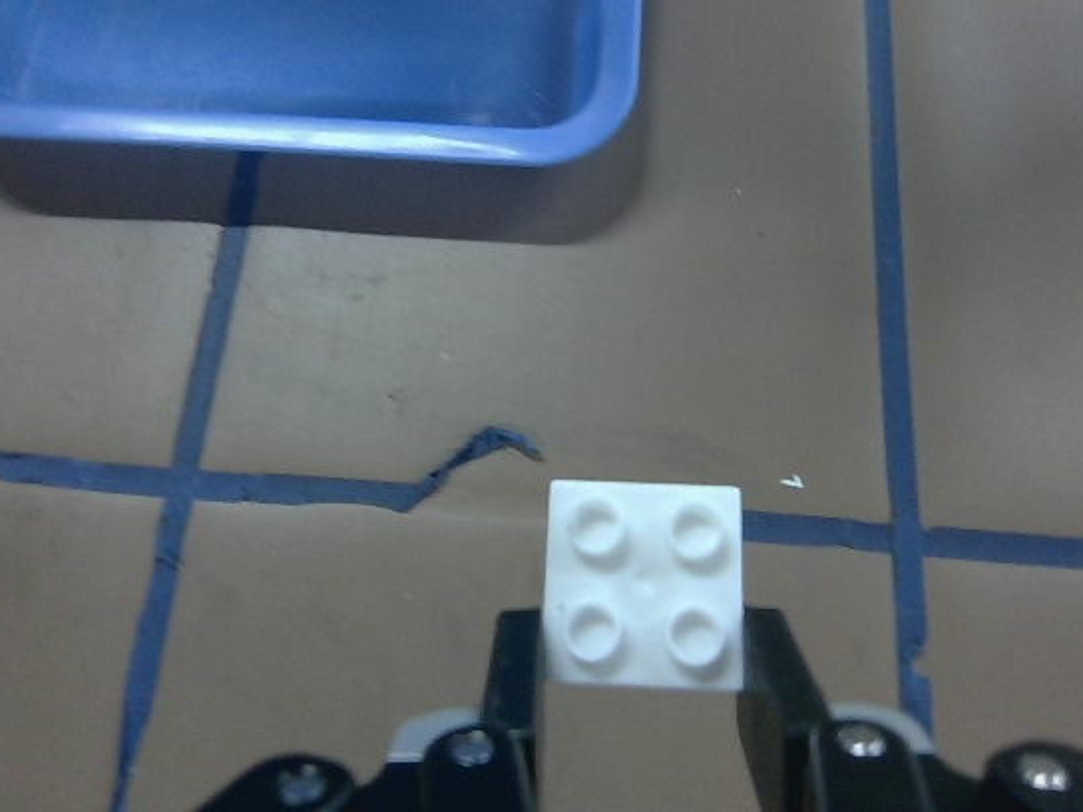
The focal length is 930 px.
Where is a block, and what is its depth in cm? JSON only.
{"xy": [644, 598], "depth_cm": 14.6}
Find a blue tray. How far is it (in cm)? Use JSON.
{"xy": [411, 6], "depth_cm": 37.2}
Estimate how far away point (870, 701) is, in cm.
28.1
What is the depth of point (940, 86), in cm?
35.8
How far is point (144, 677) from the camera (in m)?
0.286
